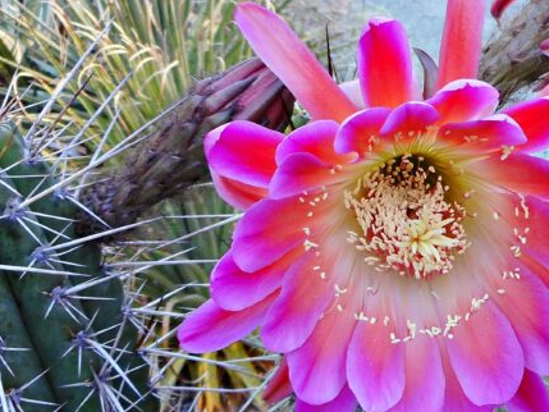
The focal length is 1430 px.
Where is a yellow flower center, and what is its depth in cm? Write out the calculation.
Position in the image: (407, 219)
Endpoints: (374, 169), (444, 273)
Span in the image = √((444 − 374)² + (273 − 169)²) = 125 px
Actual span ≈ 4.0 cm
Distance from the camera = focal length × actual span / span in the image = 1430 × 4.0 / 125 = 45.8 cm
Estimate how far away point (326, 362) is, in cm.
43.2
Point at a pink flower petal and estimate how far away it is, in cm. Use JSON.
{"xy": [463, 19], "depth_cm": 42.7}
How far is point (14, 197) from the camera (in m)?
0.479
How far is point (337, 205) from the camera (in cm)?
45.6
